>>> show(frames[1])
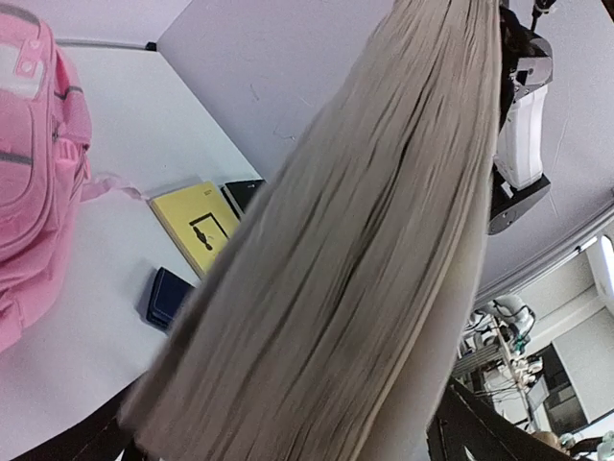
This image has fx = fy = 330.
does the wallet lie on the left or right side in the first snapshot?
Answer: left
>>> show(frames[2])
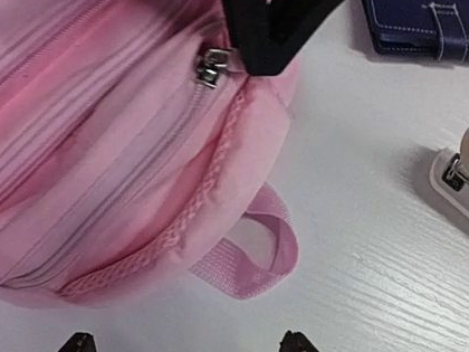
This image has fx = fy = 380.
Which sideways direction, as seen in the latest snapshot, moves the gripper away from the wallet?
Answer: left
